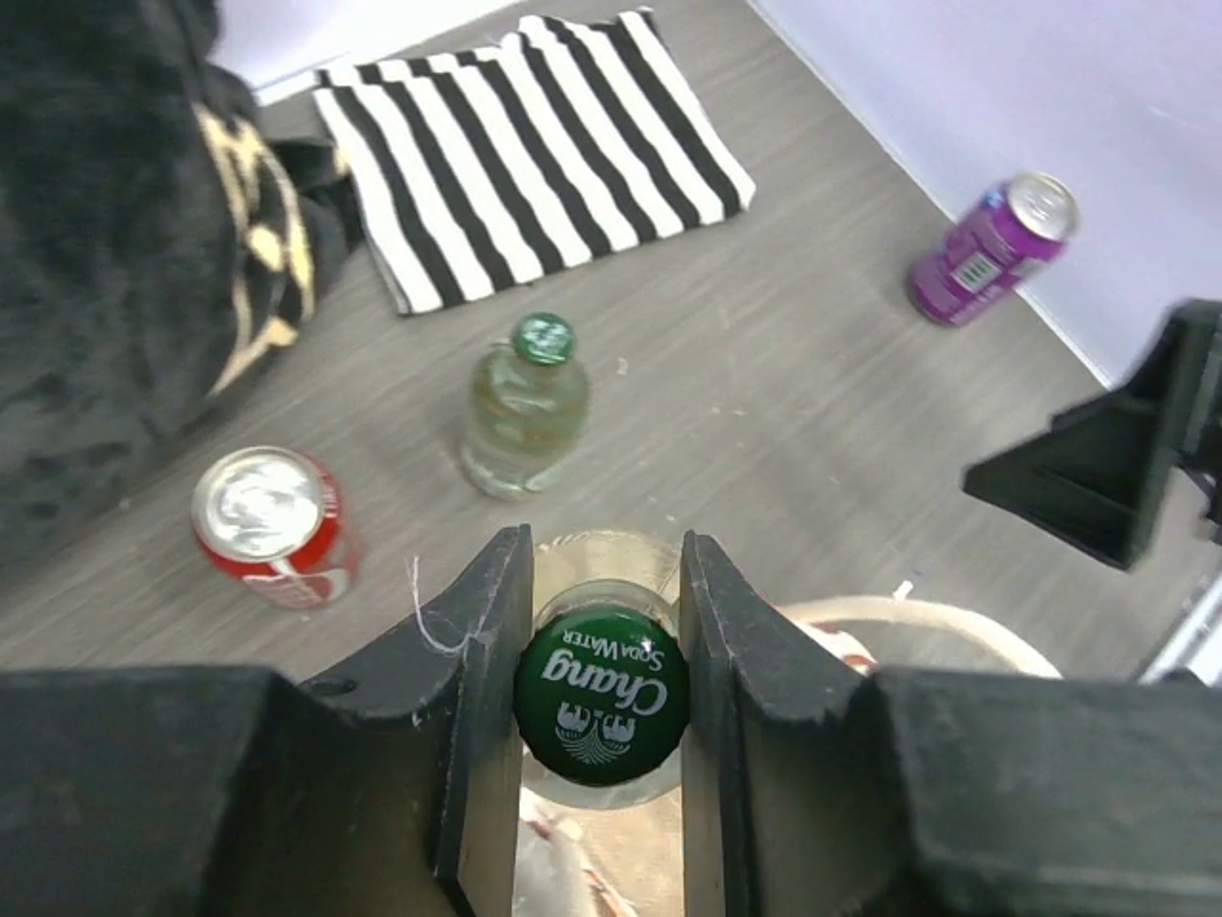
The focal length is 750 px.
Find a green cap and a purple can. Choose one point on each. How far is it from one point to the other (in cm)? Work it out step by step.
Green cap: pixel (598, 692), depth ≈ 10.6 cm
Purple can: pixel (990, 249), depth ≈ 51.3 cm
Gap in the image plane ≈ 31.9 cm
Depth gap = 51.3 − 10.6 = 40.7 cm
Distance = √(gap in the image plane² + depth gap²) = √(31.9² + 40.7²) = 51.7 cm
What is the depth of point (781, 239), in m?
0.588
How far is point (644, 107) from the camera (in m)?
0.588
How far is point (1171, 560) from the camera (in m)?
0.565
